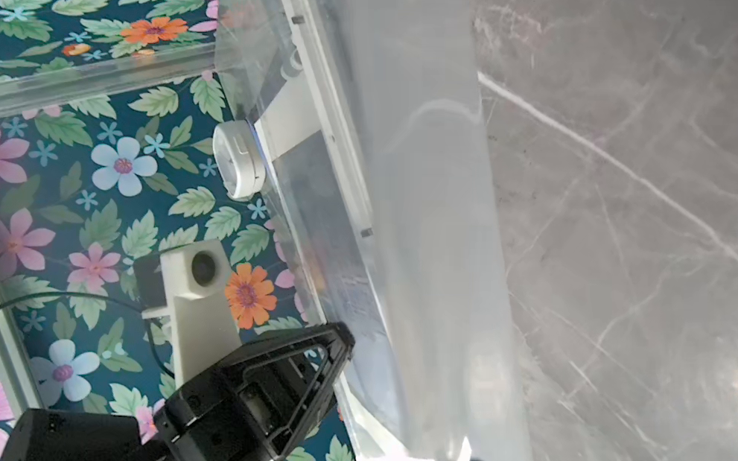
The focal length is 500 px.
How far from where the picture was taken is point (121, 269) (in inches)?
34.70

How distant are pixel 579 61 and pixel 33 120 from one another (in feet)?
3.014

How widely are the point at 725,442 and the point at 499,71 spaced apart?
141 mm

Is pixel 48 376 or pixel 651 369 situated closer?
pixel 651 369

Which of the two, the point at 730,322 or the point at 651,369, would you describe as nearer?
the point at 730,322

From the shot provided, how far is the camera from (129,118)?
2.937ft

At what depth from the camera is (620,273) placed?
0.160 meters

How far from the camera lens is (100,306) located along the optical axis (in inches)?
34.35

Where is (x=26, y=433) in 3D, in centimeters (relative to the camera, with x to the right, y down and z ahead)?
(-19.2, 10.8, 33.1)

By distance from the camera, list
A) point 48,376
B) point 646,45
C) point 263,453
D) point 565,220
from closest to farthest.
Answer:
point 646,45 → point 565,220 → point 263,453 → point 48,376

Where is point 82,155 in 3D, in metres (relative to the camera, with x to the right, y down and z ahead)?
(-0.442, -0.115, 0.874)

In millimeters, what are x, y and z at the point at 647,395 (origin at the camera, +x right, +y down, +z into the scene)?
(101, 56, 168)

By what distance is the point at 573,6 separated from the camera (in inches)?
5.55

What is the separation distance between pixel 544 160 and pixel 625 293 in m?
0.053

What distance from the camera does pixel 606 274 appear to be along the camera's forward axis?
0.548 ft

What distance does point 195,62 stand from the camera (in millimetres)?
894

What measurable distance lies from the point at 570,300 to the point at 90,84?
2.825 feet

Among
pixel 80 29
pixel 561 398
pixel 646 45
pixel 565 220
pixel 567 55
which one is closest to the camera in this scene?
pixel 646 45

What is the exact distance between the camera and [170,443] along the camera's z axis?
12.15 inches

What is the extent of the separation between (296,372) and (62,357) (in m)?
0.675

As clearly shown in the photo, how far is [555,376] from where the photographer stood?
22.0 centimetres

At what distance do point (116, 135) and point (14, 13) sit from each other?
26.2 cm

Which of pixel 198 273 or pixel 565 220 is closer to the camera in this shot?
pixel 565 220
